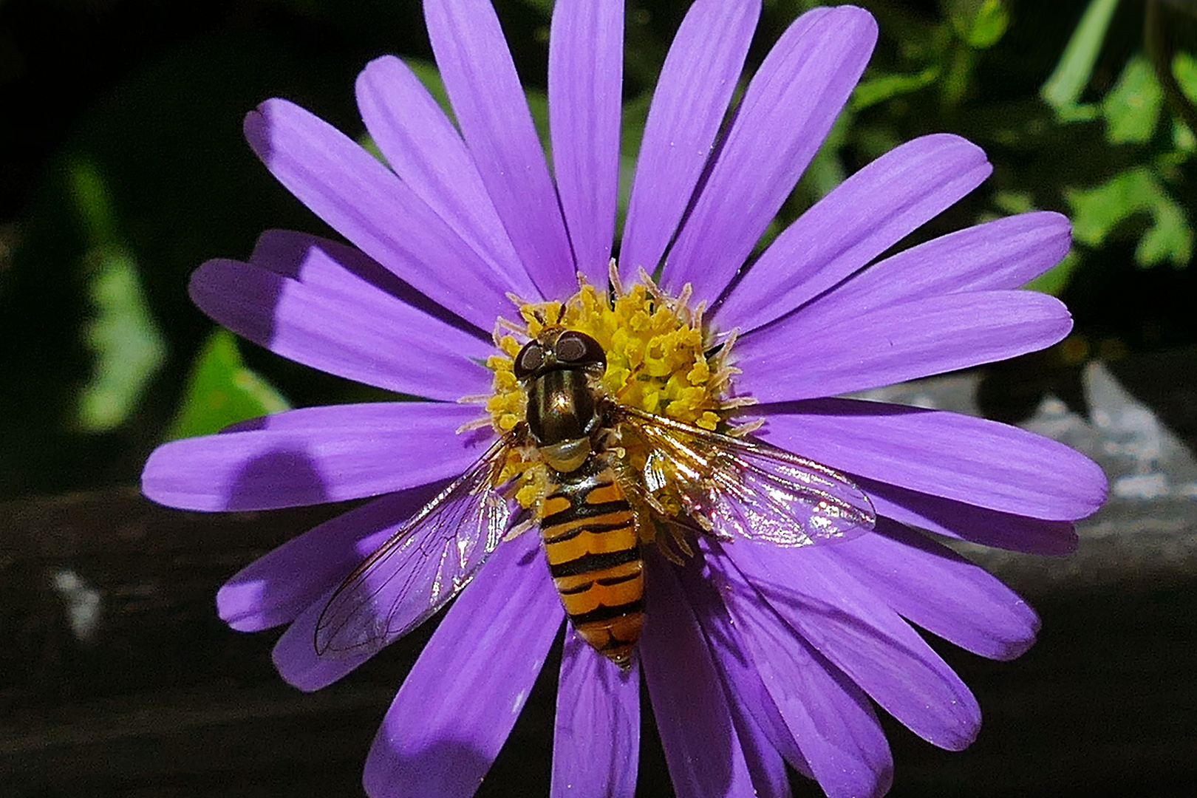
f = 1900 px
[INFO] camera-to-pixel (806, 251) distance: 65 mm.
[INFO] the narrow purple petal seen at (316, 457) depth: 66 mm.
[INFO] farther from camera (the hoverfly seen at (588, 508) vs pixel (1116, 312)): Pixel (1116, 312).
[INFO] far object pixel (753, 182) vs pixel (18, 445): Pixel (18, 445).
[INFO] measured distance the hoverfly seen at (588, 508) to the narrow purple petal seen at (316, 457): 10 mm.
